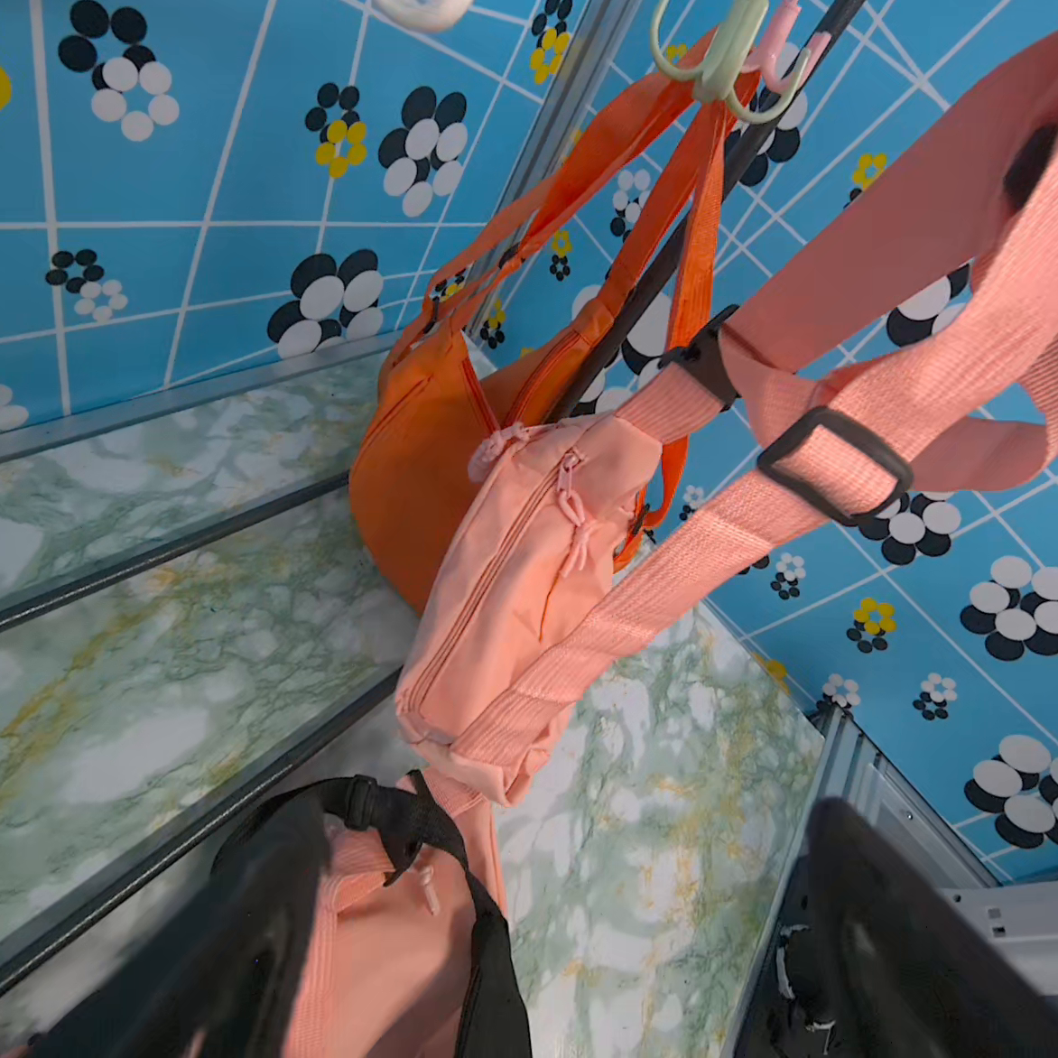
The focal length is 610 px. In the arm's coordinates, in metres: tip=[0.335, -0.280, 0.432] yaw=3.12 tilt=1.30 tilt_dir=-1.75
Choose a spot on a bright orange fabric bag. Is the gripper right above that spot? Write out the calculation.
Bright orange fabric bag: pixel (427, 428)
Spot straight below the gripper: (209, 1054)
Gap right in the image ≈ 0.014 m
Gap up in the image ≈ 0.364 m
Image right, in the arm's axes = (cos(yaw), sin(yaw)) = (cos(3.12), sin(3.12)) = (-1.000, 0.022)
Image up, in the arm's axes = (-sin(yaw), cos(yaw)) = (-0.022, -1.000)
Move = gap right × image right + gap up × image up = 0.014 × (-1.000, 0.022) + 0.364 × (-0.022, -1.000) = (-0.022, -0.364) m
New position = tip + move = (0.335, -0.280) + (-0.022, -0.364) = (0.313, -0.644) m
Distance to move = √((-0.022)² + (-0.364)²) = 0.365 m
Lined up (within 0.02 m)? 0.365 ≥ 0.02, so no
